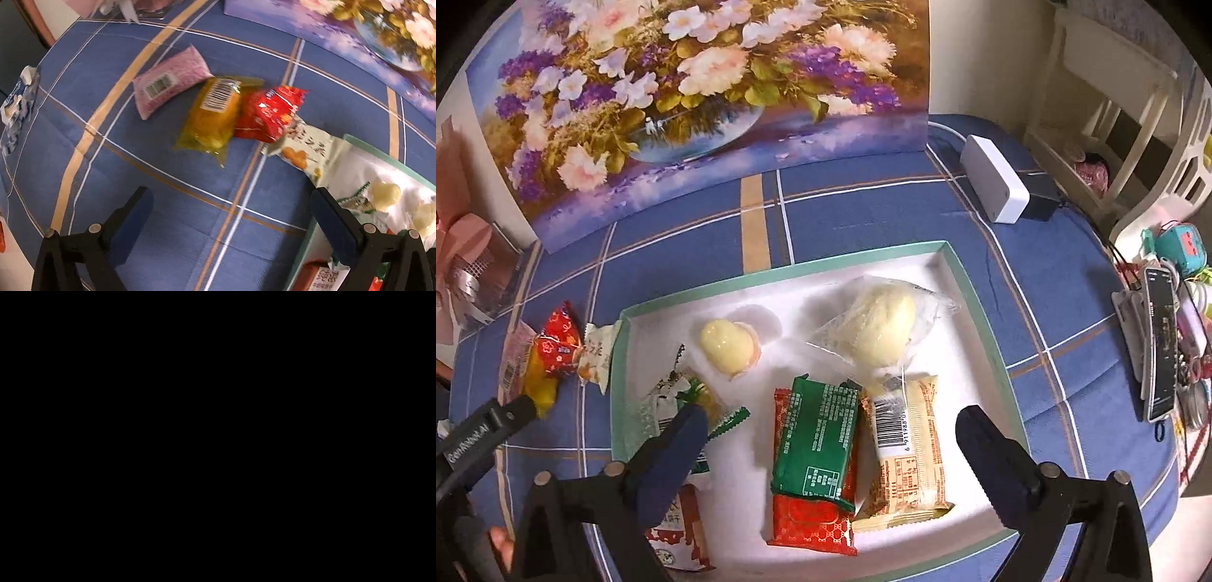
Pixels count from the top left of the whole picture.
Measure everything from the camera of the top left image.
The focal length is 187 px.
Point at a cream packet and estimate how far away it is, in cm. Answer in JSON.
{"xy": [308, 152], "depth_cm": 17.6}
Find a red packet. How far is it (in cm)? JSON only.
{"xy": [268, 114], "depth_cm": 17.2}
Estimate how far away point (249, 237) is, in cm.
16.9
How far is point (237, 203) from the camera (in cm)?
18.3
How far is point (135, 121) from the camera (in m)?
0.21
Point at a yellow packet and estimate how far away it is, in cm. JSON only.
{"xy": [212, 116], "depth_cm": 17.1}
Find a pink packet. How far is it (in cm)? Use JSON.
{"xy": [170, 80], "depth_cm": 20.3}
